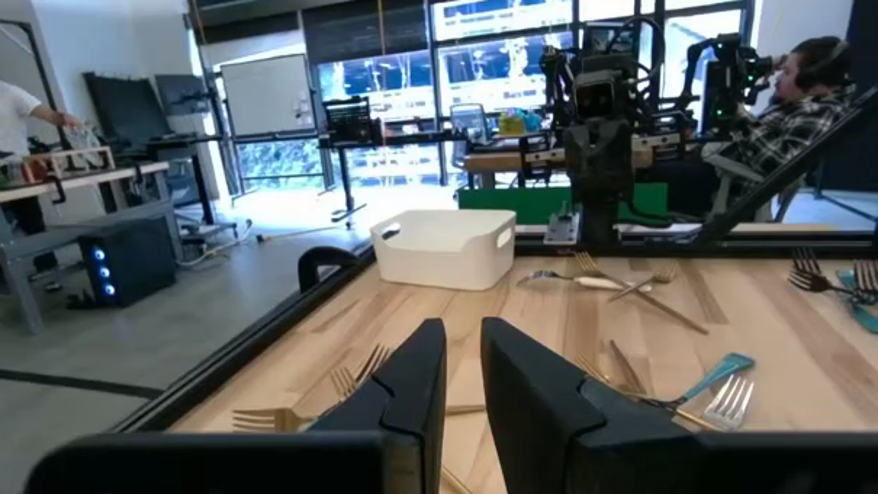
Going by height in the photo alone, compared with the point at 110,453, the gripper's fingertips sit higher.
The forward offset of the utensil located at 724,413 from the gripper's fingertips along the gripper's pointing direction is 20.6 cm.
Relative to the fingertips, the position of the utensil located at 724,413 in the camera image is lower.
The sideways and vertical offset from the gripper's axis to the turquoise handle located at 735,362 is 27.9 cm right and 18.1 cm down.
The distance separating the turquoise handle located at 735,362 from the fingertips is 43.0 cm.
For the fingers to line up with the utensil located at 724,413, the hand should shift 22.9 cm right.
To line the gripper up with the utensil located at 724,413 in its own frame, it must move 18.4 cm down.
